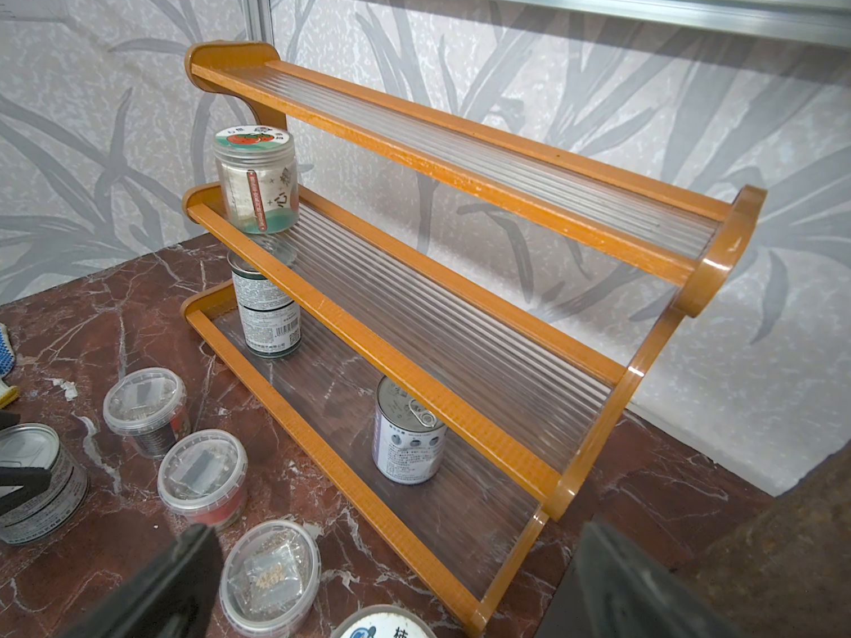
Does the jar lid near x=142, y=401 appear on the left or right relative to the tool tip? left
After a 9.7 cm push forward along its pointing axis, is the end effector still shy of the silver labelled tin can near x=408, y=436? yes
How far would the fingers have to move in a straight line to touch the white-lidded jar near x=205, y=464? 30.1 cm
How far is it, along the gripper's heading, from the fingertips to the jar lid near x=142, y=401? 23.9 cm
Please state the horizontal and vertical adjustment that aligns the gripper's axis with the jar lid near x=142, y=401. left 25.6 cm and down 14.5 cm
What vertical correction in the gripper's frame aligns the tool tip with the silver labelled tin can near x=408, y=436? down 14.7 cm
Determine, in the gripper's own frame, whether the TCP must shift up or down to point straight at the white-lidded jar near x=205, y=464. down
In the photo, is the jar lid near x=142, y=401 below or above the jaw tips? above
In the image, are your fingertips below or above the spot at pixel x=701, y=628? above
